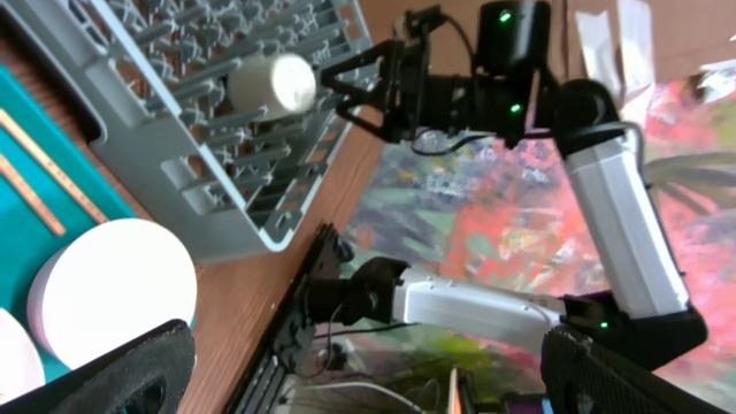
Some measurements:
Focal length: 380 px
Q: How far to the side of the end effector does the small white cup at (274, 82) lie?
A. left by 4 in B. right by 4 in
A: A. left by 4 in
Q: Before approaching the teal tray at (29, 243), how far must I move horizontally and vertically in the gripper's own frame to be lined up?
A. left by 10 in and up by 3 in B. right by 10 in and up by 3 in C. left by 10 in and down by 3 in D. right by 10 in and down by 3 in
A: C. left by 10 in and down by 3 in
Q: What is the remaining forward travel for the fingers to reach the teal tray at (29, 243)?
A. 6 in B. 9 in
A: A. 6 in
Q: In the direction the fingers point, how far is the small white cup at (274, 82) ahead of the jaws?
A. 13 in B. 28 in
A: A. 13 in
